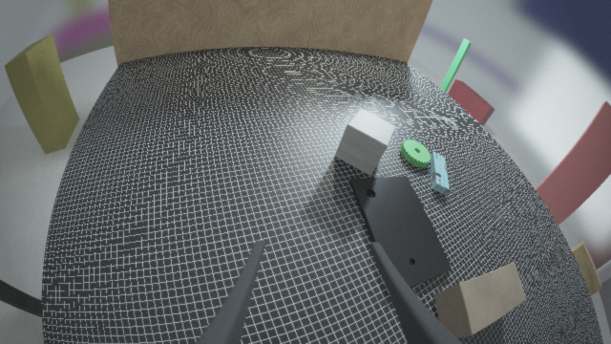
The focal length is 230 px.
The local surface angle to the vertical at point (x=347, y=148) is 0 deg.
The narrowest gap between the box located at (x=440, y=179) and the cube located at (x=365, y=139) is 0.098 m.
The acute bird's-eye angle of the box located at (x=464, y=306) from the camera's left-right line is 4 deg.
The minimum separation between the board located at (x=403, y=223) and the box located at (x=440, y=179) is 0.049 m.
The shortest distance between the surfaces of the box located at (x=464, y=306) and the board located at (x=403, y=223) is 0.019 m.
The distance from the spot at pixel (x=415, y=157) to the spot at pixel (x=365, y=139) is 0.127 m.
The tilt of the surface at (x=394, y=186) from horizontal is 0 deg.
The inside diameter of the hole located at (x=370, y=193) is 0.014 m.
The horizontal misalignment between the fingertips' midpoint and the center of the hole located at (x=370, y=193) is 0.147 m.
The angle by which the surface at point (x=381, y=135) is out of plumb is 90 deg.
